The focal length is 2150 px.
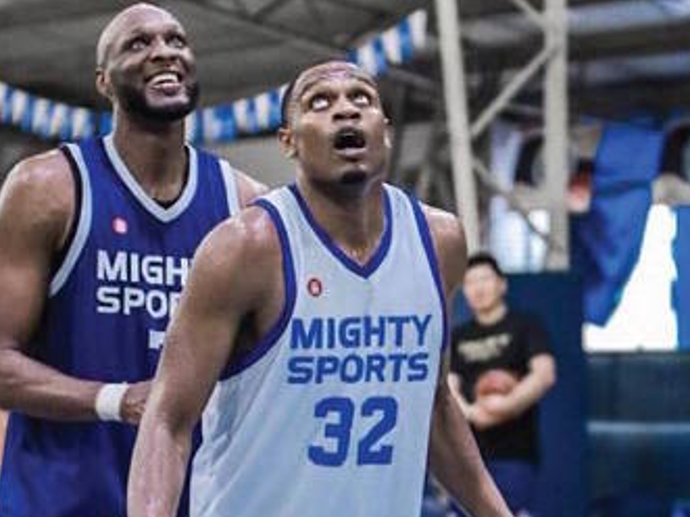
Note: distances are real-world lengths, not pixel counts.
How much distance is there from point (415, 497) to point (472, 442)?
0.83ft

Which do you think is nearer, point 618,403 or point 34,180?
point 34,180

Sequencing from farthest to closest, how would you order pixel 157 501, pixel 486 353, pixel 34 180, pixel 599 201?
1. pixel 599 201
2. pixel 486 353
3. pixel 34 180
4. pixel 157 501

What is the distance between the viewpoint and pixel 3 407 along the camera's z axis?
3.87 metres

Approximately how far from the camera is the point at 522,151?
2006 centimetres

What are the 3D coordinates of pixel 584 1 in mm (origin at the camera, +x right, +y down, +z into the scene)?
(1865, -2003, 16834)

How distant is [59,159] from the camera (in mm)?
3946

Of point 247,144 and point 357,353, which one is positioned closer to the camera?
point 357,353

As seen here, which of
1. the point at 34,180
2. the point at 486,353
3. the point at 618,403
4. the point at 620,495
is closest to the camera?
the point at 34,180

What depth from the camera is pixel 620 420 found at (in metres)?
15.0

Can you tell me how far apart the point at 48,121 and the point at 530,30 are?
5.40 m

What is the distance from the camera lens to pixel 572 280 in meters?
10.7

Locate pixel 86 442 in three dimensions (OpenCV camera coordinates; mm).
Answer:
(-470, 335, 3895)

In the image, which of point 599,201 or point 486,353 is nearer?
point 486,353

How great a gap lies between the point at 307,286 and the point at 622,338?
16.0m

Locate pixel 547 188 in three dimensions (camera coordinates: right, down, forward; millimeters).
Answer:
(1041, -359, 11120)

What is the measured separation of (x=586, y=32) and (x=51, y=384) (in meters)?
14.8

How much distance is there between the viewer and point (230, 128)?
13769 mm

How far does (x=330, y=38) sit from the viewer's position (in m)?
17.7

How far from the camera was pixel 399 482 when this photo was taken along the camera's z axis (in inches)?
135

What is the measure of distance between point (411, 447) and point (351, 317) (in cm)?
25

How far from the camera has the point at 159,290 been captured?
395 cm

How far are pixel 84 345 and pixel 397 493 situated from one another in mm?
760
